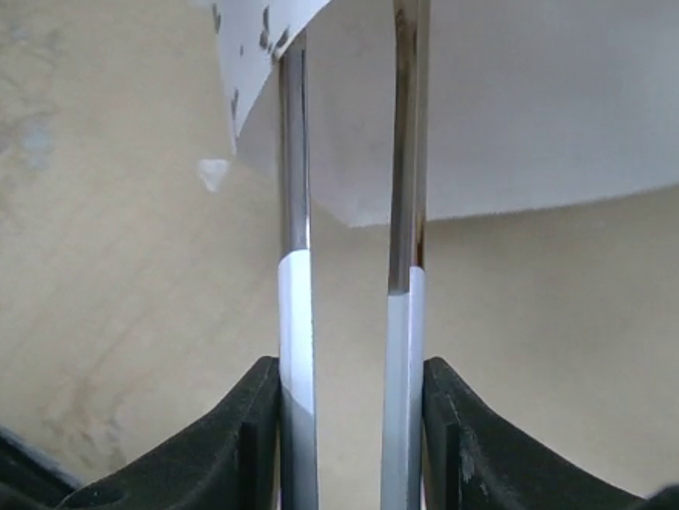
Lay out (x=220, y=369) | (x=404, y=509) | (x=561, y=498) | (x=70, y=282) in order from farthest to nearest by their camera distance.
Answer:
1. (x=70, y=282)
2. (x=220, y=369)
3. (x=404, y=509)
4. (x=561, y=498)

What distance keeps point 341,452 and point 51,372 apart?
167 millimetres

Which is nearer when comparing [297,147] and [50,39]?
[297,147]

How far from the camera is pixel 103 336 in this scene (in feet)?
1.162

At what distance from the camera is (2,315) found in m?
0.372

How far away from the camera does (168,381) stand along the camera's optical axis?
34.2 cm

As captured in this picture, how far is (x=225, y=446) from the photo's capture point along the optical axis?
92mm

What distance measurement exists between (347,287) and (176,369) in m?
0.100

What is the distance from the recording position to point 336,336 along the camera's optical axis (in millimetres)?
320

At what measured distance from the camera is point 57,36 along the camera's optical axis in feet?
1.232

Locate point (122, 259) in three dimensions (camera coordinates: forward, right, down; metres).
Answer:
(0.355, -0.114, 0.003)

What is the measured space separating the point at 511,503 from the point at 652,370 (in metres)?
0.245

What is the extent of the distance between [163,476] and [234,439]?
0.048 feet

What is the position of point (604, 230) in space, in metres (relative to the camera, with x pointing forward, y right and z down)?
(0.292, 0.117, -0.011)

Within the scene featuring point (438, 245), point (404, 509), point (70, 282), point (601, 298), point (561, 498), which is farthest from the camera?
point (70, 282)

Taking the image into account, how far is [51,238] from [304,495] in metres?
0.293

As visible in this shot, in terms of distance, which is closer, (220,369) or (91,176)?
(220,369)

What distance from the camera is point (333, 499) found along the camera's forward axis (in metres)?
0.315

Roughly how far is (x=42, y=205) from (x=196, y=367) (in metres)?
0.127

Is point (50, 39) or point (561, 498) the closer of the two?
point (561, 498)

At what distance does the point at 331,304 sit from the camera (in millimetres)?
322

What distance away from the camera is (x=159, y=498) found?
7.3 cm

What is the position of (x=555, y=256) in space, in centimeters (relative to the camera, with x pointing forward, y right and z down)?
(29.7, 9.7, 0.1)
